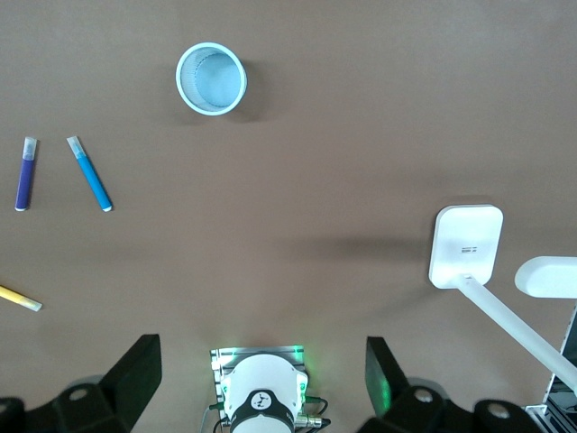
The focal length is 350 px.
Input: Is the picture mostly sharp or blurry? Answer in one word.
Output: Sharp
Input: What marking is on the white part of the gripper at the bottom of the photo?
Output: It has a small round black and white logo.
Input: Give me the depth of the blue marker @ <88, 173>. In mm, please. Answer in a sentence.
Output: The camera is separated from the blue marker @ <88, 173> by 582 millimetres.
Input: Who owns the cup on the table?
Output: The photo can't show who owns the cup.
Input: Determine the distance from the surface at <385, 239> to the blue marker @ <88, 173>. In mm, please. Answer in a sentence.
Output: The Euclidean distance from the surface at <385, 239> to the blue marker @ <88, 173> measures 535 millimetres.
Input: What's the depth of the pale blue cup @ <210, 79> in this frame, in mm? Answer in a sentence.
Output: The depth of the pale blue cup @ <210, 79> is 541 millimetres.
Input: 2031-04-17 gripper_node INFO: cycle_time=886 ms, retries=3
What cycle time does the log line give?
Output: The log line gives a cycle time of 886 ms.
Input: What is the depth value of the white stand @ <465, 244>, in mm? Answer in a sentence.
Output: From where the picture was taken, the white stand @ <465, 244> is about 641 millimetres away.
